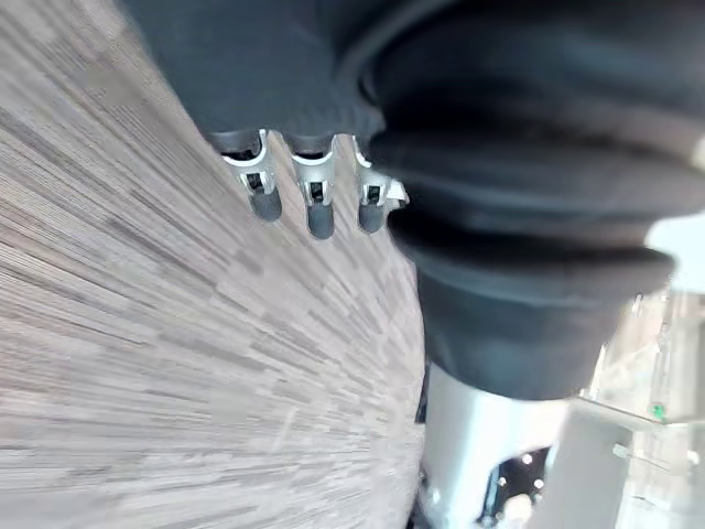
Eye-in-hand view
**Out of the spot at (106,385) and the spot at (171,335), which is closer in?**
The spot at (106,385).

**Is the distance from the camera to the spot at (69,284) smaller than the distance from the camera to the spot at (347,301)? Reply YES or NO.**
YES.

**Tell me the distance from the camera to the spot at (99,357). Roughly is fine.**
Approximately 566 mm.

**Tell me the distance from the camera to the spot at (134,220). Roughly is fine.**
Approximately 563 mm.

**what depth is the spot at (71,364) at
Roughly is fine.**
Approximately 531 mm.

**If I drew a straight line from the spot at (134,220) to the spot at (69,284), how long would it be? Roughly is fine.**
Approximately 135 mm.

